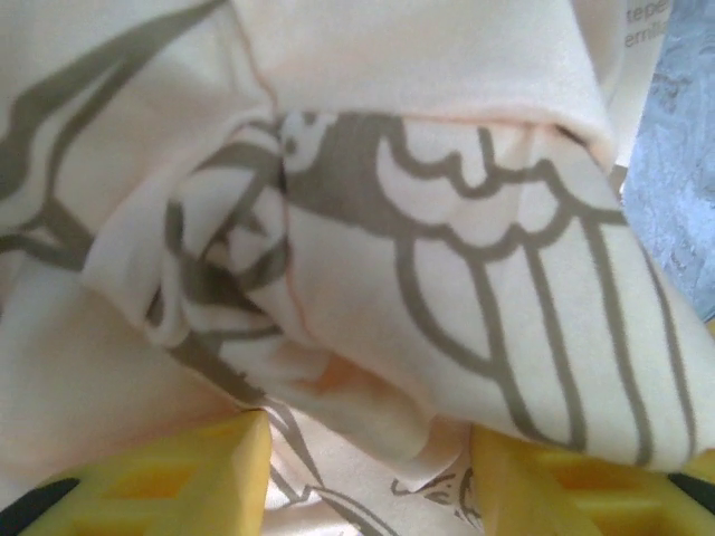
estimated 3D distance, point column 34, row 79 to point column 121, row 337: 4 centimetres
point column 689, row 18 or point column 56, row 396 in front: Point column 56, row 396
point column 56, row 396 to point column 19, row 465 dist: 2 centimetres
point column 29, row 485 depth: 9 centimetres
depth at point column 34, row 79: 6 centimetres
